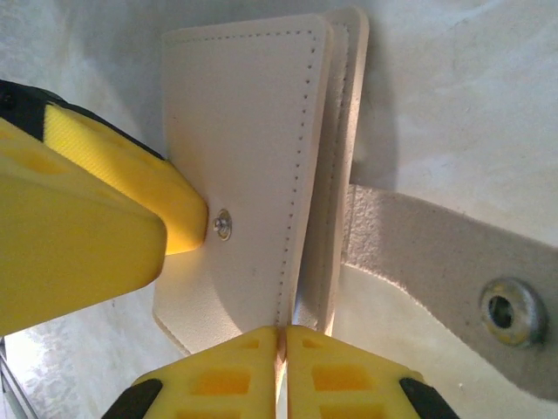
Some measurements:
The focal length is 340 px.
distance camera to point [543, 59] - 62 mm
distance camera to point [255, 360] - 71 mm
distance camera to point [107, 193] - 70 mm
